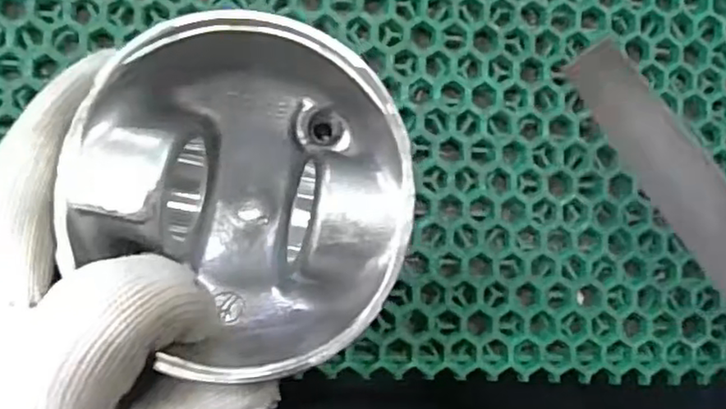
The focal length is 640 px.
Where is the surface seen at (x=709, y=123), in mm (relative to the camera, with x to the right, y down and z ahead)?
(133, -31, 248)

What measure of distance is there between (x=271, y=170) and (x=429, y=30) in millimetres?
86

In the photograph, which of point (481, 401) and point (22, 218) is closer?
point (22, 218)

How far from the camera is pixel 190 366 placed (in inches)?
5.79

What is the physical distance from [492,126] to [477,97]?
0.041ft

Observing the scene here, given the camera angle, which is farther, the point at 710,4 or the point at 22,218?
the point at 710,4

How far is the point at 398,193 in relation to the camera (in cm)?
16.1

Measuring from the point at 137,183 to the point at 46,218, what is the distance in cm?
2.2

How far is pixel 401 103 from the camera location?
0.23m

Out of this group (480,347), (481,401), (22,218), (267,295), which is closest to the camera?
(22,218)

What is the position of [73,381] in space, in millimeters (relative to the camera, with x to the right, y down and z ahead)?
(-60, 37, 130)

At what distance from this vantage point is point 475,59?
23.8cm

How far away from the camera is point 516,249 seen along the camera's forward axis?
237 millimetres

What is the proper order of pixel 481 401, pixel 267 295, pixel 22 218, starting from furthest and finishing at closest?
1. pixel 481 401
2. pixel 267 295
3. pixel 22 218

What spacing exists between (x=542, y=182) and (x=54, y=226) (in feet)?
0.55

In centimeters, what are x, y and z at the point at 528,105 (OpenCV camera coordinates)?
(6.2, -3.7, 24.0)

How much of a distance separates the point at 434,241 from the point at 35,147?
0.448 ft

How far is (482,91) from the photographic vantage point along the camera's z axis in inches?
9.51

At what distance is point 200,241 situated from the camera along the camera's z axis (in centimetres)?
19.0

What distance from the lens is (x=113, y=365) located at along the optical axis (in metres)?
0.13

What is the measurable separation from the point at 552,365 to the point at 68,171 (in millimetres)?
176

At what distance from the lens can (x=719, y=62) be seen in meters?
0.25
